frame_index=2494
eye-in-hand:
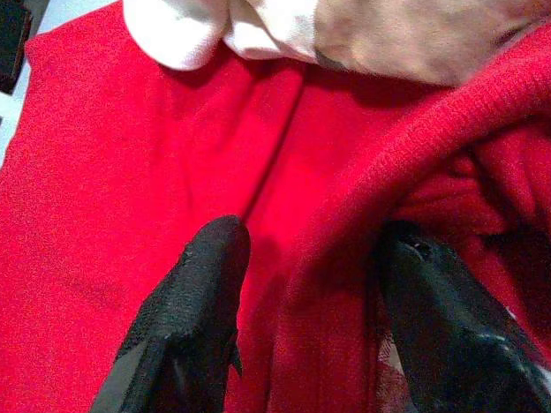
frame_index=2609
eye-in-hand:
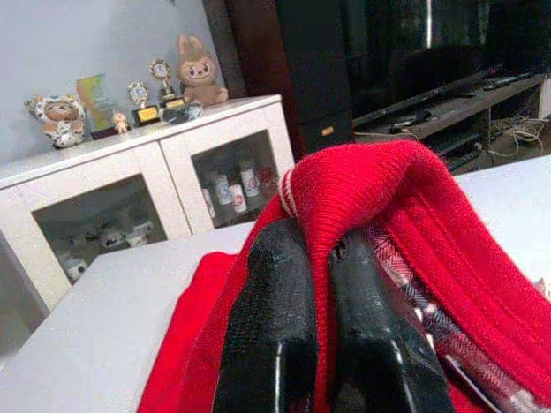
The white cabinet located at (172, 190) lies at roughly 92 cm from the camera.
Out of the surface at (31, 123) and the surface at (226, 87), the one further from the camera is the surface at (226, 87).
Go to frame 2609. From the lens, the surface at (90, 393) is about 38 cm away.
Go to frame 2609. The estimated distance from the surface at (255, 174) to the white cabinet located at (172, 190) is 30 cm.
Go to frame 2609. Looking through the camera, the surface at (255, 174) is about 113 cm away.
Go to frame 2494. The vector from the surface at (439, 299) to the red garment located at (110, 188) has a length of 18 cm.
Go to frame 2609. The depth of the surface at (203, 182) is 104 cm.
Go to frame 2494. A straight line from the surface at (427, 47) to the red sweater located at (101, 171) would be 18 cm long.
